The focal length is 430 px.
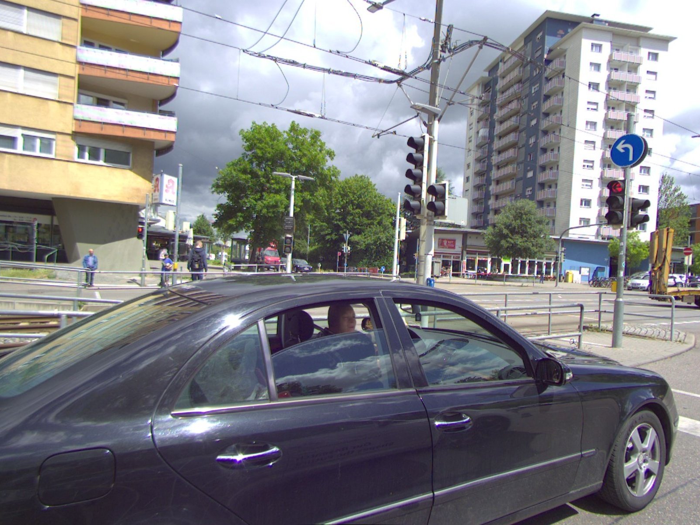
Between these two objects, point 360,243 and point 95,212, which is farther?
point 360,243

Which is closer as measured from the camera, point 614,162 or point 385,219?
point 614,162

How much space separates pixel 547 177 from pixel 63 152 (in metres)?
65.9

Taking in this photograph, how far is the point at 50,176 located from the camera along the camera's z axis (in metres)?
21.5

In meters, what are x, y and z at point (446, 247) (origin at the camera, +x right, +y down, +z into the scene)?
(13.25, -1.91, 58.87)

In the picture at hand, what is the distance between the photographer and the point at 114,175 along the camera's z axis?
74.7ft

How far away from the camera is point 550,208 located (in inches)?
2639

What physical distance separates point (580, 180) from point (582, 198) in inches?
105

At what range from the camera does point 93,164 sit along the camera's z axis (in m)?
22.2

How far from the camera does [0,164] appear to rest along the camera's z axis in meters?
20.6

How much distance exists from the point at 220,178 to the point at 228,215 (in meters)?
2.50

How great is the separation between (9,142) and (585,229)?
67.3 meters

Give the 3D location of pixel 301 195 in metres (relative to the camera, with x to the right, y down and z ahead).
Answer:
(-3.34, -4.42, 29.67)

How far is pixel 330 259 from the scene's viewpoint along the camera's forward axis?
6885 cm

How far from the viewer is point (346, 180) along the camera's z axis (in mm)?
64505

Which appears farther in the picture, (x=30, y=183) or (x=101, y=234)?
(x=101, y=234)

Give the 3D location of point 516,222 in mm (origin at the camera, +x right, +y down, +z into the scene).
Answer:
(18805, -4269, 48519)

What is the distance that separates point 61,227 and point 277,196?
12.1 m

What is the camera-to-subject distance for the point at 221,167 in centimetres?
2928

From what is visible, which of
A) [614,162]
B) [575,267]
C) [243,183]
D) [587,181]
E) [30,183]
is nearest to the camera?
[614,162]

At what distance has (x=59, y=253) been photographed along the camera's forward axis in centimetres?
2531

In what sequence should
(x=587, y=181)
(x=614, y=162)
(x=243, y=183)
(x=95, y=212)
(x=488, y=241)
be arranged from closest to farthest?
(x=614, y=162) → (x=95, y=212) → (x=243, y=183) → (x=488, y=241) → (x=587, y=181)

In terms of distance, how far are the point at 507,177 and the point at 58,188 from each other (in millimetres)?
70359
